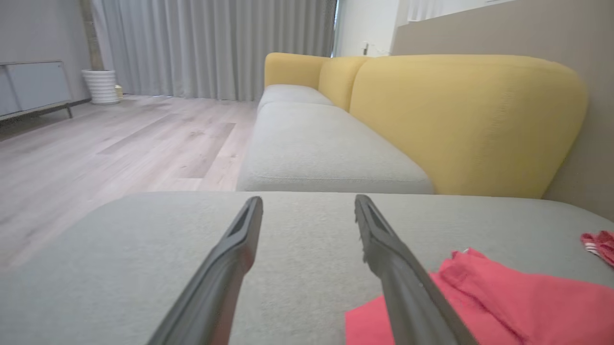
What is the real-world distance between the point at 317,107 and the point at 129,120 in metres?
1.90

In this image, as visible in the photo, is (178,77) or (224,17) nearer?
(224,17)

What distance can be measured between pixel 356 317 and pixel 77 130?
2529 mm

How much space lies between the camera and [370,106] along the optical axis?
1266 mm

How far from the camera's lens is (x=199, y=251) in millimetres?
295

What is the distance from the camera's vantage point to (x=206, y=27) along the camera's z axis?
3111mm

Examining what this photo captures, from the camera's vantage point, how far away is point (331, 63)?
7.140 ft

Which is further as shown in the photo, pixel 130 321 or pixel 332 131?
pixel 332 131

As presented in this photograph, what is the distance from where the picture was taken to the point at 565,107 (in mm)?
546

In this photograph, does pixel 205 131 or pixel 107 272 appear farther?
pixel 205 131

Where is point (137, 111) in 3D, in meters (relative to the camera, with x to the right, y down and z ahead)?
(-1.834, -0.773, 2.485)

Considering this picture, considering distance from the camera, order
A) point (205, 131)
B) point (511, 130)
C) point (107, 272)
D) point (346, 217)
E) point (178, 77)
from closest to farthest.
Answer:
point (107, 272) → point (346, 217) → point (511, 130) → point (205, 131) → point (178, 77)

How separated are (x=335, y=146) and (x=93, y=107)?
10.091 ft

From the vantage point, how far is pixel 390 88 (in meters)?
1.05

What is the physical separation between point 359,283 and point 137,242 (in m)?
0.29

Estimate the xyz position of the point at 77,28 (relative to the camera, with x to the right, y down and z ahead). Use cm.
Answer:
(-255.9, -172.6, 243.6)

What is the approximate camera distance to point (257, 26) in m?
3.20

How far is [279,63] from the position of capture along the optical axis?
8.692 ft

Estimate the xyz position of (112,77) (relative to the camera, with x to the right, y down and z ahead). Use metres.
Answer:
(-2.283, -1.238, 2.649)

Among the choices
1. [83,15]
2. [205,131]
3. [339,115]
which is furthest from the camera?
[83,15]

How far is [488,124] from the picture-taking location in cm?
57.8

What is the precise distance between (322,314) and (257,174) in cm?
44.1

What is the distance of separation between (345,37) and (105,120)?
270.7cm
